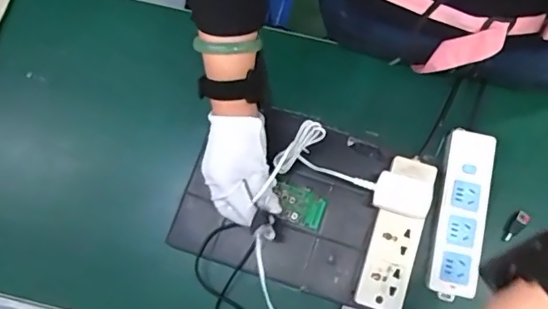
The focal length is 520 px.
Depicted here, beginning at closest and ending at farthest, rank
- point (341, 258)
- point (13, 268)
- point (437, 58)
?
point (437, 58)
point (341, 258)
point (13, 268)

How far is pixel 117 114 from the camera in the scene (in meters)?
0.709

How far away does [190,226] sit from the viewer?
62.6 centimetres

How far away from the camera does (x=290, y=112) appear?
661mm

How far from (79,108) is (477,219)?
1.721ft

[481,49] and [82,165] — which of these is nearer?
[481,49]

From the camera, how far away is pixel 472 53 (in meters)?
0.500

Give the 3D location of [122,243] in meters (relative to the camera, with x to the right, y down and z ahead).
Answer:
(-0.192, 0.112, 0.698)

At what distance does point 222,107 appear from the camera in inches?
21.04

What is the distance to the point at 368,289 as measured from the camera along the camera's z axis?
22.30 inches

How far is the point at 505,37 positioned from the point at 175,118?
43.7 cm

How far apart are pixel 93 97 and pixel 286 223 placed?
311mm

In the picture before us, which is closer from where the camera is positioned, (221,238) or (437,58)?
(437,58)

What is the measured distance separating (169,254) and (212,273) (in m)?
0.082

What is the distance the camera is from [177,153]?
72.2 cm

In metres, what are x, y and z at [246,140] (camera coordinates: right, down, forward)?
(-0.027, -0.015, 0.535)

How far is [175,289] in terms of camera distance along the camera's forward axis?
0.685 metres

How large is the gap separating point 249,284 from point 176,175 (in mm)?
181

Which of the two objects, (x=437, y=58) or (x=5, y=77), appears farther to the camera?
(x=5, y=77)

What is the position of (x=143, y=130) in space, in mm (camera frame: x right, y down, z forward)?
(-171, -32, 708)

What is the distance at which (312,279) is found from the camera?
60.3 centimetres

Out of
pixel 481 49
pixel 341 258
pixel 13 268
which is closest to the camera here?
pixel 481 49

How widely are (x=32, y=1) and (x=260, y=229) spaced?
456 millimetres
